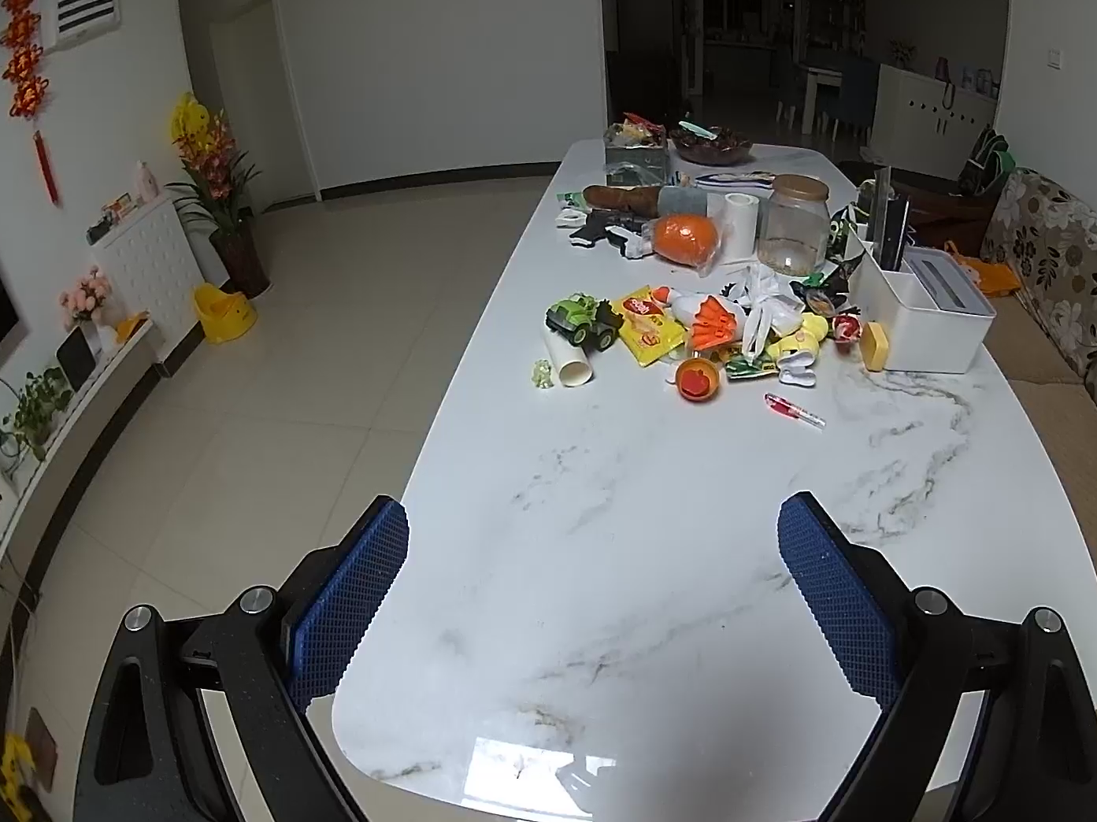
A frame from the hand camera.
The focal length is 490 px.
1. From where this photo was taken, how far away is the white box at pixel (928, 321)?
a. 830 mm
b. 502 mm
b
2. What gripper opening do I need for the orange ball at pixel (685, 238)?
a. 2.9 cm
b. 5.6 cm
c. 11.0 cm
c
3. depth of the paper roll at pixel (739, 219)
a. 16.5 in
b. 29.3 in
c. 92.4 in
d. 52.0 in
b
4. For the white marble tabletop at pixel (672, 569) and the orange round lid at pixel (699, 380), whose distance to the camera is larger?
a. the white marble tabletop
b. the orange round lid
b
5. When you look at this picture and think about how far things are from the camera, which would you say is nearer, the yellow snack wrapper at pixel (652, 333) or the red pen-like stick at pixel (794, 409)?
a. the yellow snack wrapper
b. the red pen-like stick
b
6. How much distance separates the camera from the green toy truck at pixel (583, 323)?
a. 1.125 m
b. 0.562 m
b
